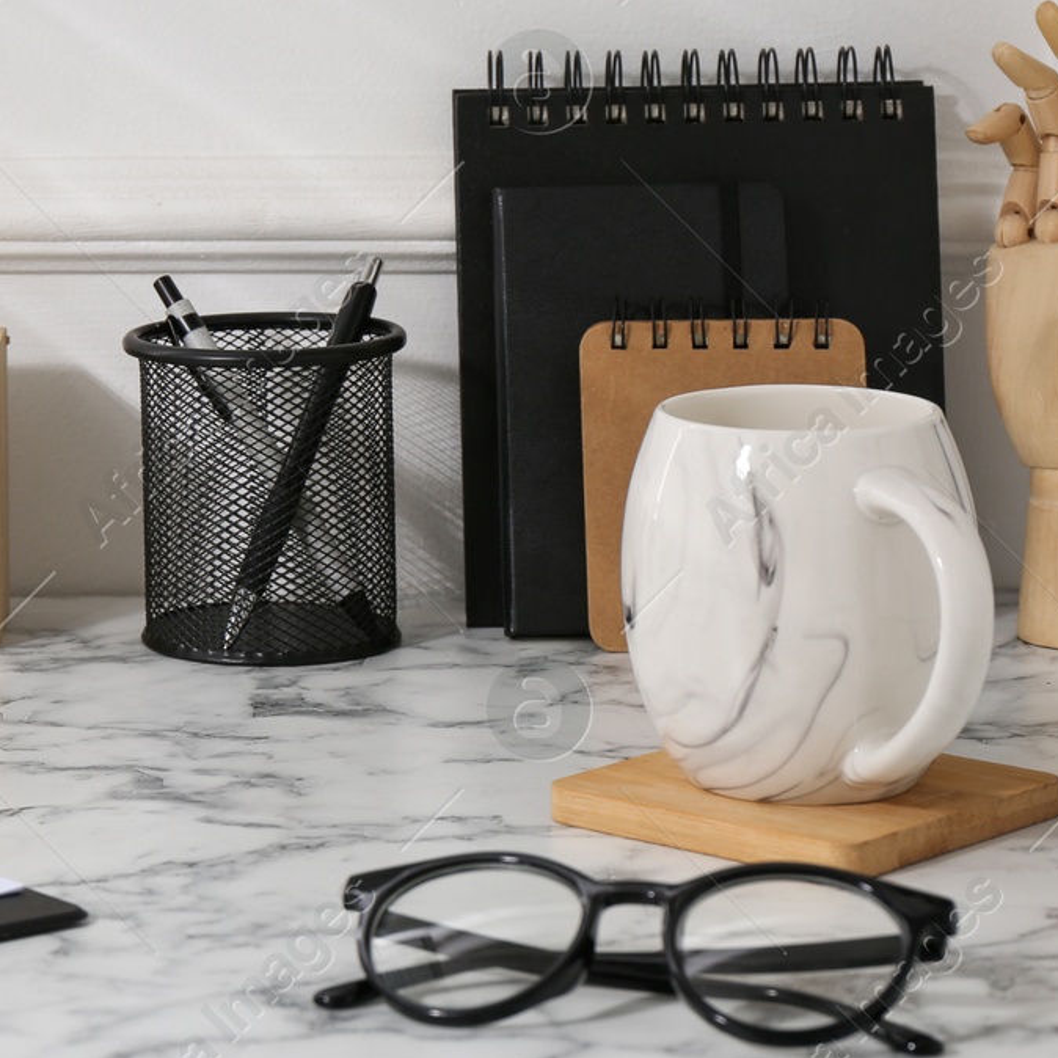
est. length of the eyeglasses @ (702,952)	138 mm
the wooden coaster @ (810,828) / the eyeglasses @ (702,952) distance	90 mm
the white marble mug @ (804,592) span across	94 mm
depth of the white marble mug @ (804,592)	825 mm
